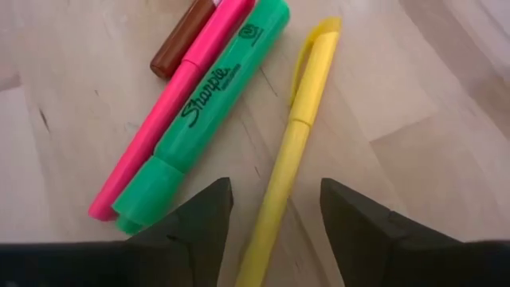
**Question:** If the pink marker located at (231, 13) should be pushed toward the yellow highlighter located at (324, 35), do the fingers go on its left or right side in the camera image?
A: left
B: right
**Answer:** A

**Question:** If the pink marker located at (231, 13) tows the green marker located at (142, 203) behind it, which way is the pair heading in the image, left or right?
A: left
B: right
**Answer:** B

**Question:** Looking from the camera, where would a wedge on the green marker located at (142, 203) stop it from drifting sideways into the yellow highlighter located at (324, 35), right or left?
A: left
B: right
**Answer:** B

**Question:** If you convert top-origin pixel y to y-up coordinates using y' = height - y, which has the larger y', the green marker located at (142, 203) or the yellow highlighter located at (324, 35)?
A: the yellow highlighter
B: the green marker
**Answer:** A

